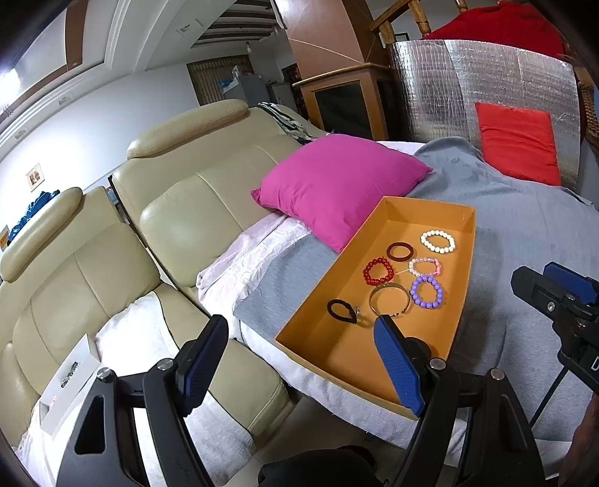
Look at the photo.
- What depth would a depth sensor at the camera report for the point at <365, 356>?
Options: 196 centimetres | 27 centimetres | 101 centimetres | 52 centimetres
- 27 centimetres
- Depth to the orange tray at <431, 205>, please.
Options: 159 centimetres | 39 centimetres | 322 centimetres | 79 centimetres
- 39 centimetres
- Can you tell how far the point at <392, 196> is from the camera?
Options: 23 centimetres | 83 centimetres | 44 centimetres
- 44 centimetres
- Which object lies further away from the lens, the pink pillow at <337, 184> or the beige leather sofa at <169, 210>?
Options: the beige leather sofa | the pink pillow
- the beige leather sofa
